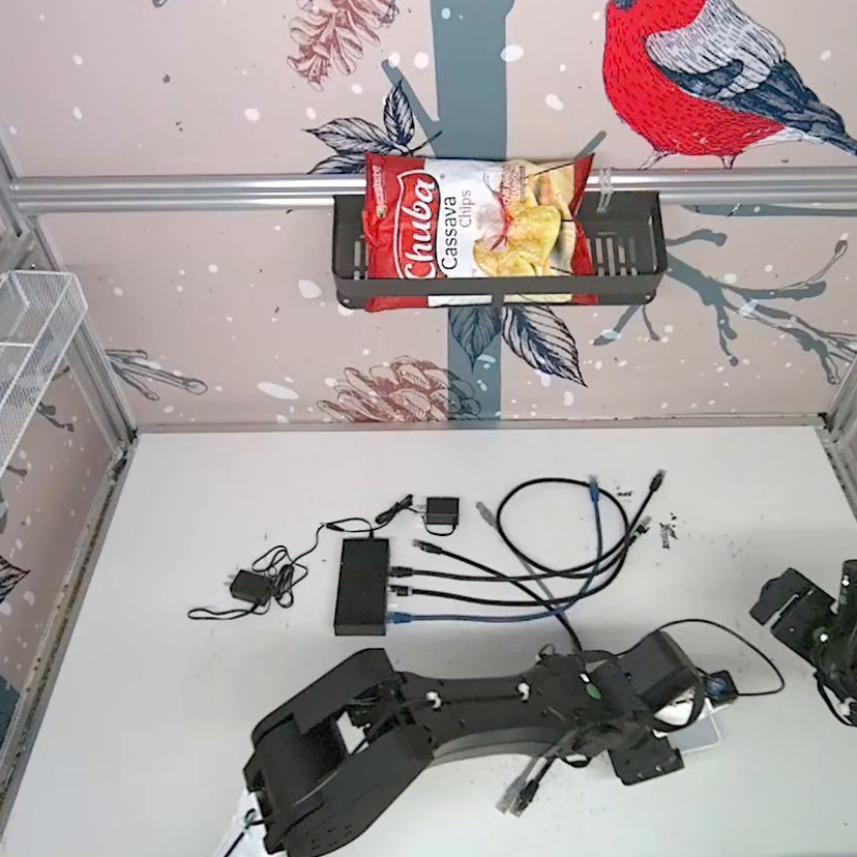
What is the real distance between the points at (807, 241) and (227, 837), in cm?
102.5
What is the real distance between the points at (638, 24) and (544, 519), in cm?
64.0
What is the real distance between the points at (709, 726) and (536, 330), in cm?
62.8
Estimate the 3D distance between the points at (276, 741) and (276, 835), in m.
0.060
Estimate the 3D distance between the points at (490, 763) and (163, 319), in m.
0.795
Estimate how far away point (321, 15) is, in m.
0.846
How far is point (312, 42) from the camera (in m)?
0.871
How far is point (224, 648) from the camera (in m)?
0.991
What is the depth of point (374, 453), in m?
1.273
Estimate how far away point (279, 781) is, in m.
0.508
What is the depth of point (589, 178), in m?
0.911
